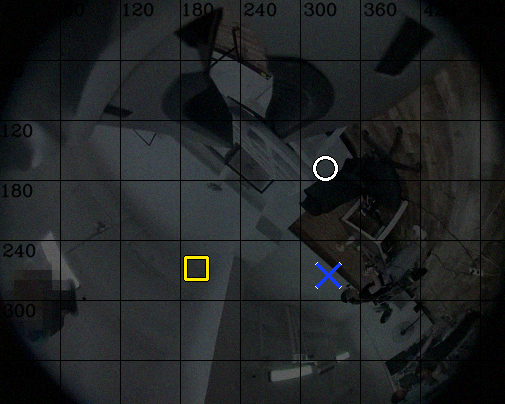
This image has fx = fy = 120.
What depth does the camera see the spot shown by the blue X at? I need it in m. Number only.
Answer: 1.79
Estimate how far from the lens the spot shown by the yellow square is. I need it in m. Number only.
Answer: 1.80
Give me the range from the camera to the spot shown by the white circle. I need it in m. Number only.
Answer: 1.23
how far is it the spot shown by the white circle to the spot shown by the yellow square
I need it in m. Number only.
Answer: 2.45
